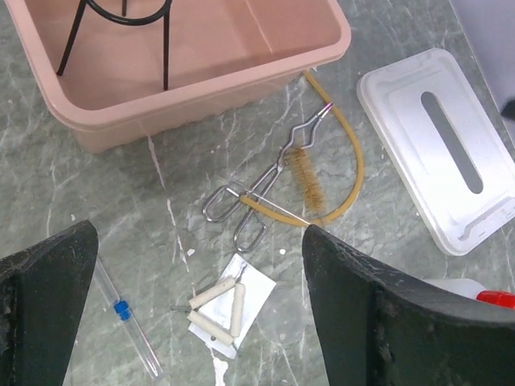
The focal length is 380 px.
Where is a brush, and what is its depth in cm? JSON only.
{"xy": [299, 165], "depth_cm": 46.1}
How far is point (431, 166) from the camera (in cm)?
53.0
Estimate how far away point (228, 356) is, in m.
0.389
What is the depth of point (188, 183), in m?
0.429
